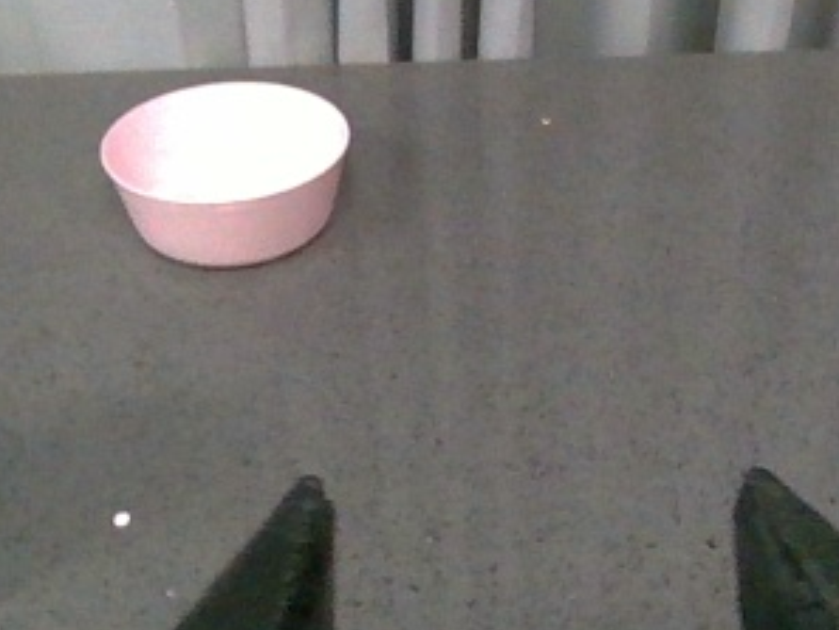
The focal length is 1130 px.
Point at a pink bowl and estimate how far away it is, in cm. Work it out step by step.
Position in the image: (227, 168)
Opposite edges: (108, 175), (337, 175)
Apparent span = 337 - 108 = 229 px
True span: about 11.2 cm
Distance = focal length * true span / apparent span = 1130 * 11.2 / 229 = 55.3 cm
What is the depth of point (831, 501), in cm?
40.7
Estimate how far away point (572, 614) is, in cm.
36.5
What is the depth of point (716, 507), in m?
0.405
